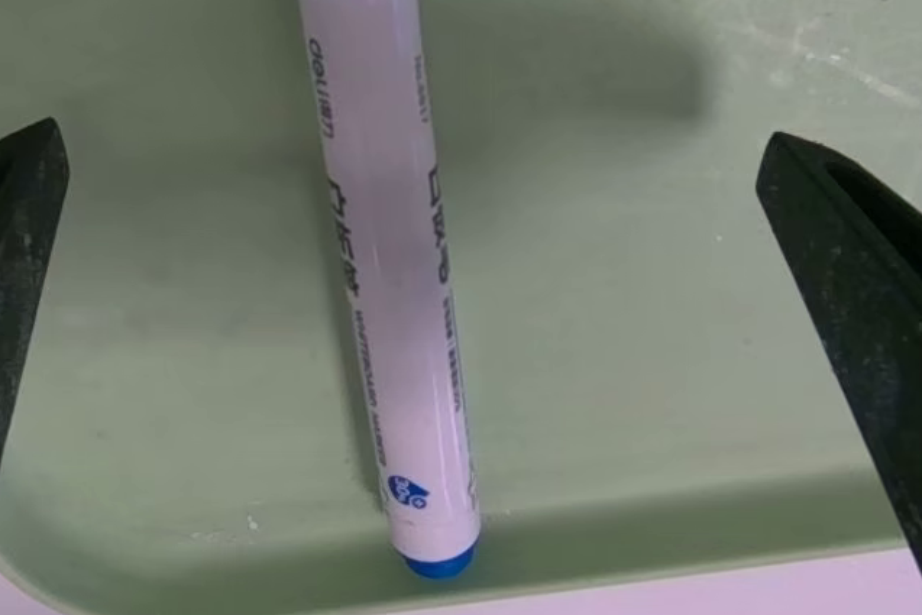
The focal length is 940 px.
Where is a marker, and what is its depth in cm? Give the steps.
Pixel: (381, 245)
Edges: (318, 124), (430, 112)
Apparent size = √((430 − 318)² + (124 − 112)²) = 113 px
Real size ≈ 1.5 cm
Distance = focal length × real size / apparent size = 940 × 1.5 / 113 = 12.5 cm
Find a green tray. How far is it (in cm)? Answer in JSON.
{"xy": [572, 358], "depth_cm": 15.9}
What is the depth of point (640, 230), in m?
0.15
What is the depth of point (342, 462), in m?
0.17
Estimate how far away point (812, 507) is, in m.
0.17
